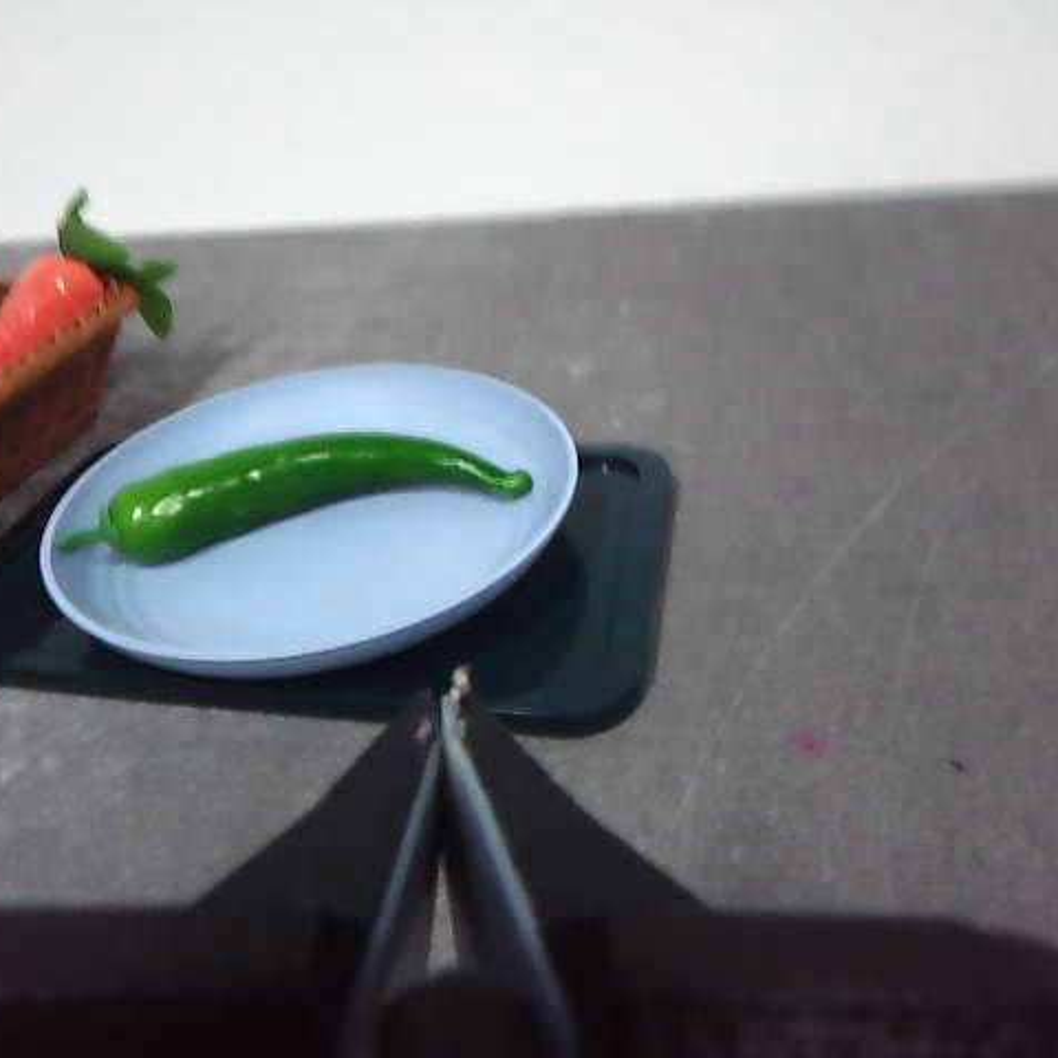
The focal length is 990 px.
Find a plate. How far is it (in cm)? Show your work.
Position in the image: (349, 583)
Edges: (47, 588), (575, 456)
Span in pixels = sqrt((575 - 47)^2 + (588 - 456)^2) = 544 px
Actual span ≈ 19.0 cm
Distance = focal length * actual span / span in pixels = 990 * 19.0 / 544 = 34.6 cm
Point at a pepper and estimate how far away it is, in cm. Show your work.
Position in the image: (168, 516)
Edges: (99, 523), (474, 455)
Span in pixels = sqrt((474 - 99)^2 + (523 - 455)^2) = 381 px
Actual span ≈ 14.3 cm
Distance = focal length * actual span / span in pixels = 990 * 14.3 / 381 = 37.2 cm
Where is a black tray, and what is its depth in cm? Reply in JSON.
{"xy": [560, 651], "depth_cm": 31.6}
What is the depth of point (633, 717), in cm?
29.4
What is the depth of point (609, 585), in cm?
34.1
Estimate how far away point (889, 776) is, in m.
0.26
